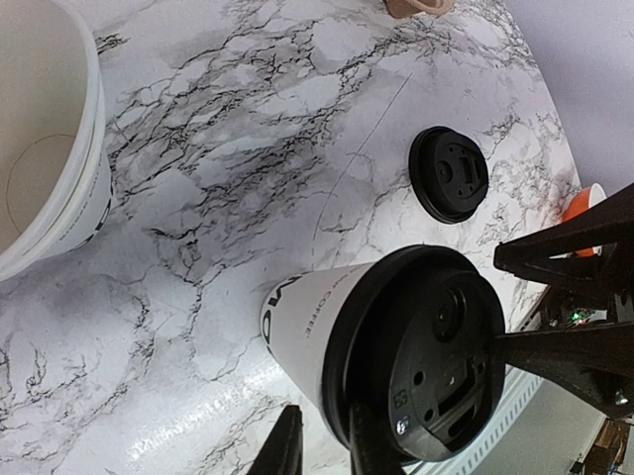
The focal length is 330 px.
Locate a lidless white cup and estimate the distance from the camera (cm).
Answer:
(50, 148), 15.0 cm

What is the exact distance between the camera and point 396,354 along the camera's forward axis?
91 millimetres

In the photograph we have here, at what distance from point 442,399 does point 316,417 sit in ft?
0.466

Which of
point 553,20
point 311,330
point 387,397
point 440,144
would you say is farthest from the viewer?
point 553,20

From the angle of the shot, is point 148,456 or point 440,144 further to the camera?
point 440,144

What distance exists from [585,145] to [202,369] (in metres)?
0.636

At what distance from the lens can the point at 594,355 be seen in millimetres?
83

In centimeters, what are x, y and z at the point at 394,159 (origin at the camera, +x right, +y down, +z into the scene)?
(5.8, -6.8, 26.1)

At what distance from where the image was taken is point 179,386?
18.1 cm

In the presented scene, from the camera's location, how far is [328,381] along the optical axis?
0.096m

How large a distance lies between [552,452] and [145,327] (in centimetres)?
63.5

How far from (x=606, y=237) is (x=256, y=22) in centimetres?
25.9

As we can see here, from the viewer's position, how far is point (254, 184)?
0.209 metres

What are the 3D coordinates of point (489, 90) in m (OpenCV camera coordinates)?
(0.198, -0.182, 0.335)

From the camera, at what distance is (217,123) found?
0.199m

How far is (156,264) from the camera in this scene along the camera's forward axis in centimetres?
18.0

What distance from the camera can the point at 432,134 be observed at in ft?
0.889

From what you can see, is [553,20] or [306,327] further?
[553,20]
